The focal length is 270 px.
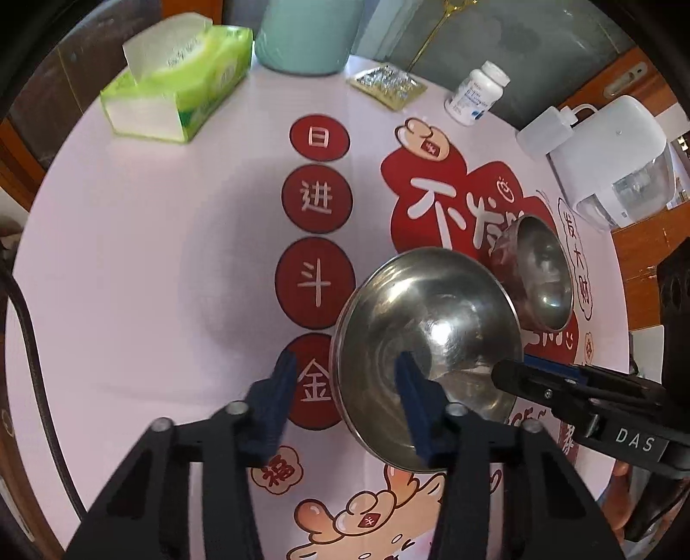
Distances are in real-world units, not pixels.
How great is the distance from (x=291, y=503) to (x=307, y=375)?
9.8 centimetres

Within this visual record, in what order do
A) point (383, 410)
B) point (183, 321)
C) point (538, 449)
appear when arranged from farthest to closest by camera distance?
point (183, 321) → point (383, 410) → point (538, 449)

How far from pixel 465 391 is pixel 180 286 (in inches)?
7.66

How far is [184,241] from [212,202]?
0.04m

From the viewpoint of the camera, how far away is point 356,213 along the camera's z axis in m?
0.20

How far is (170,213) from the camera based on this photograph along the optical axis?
0.517 ft

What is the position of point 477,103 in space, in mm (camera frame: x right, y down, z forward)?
(172, -243, 244)

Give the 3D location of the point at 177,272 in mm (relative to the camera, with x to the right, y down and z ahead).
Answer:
(-111, -13, 153)

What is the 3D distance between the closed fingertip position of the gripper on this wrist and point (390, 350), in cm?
2.6

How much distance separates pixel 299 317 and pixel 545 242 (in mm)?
242

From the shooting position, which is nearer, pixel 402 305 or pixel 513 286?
pixel 402 305

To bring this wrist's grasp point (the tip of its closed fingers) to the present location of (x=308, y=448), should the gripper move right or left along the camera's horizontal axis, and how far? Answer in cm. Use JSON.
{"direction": "left", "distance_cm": 2.2}

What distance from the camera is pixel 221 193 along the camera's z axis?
0.17m

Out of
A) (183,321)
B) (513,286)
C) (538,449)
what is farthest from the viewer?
(513,286)

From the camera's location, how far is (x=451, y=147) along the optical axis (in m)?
0.26

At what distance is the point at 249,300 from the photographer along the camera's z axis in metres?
0.16

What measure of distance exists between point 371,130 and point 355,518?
345 millimetres

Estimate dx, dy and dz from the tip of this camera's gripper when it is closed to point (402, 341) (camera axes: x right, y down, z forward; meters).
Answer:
(0.033, -0.008, 0.010)

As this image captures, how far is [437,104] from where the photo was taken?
28.3 cm

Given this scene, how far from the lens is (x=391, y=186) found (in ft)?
0.72

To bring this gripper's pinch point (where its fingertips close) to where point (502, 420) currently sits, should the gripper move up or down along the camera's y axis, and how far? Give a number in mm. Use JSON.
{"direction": "down", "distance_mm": 43}

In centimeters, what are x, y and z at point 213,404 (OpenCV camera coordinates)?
(-8.2, 7.1, 14.2)

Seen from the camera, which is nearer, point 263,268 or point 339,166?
point 263,268

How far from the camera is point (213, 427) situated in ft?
0.21

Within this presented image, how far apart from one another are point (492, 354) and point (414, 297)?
66 mm

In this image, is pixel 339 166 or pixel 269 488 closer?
pixel 269 488

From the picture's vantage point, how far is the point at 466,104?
253 millimetres
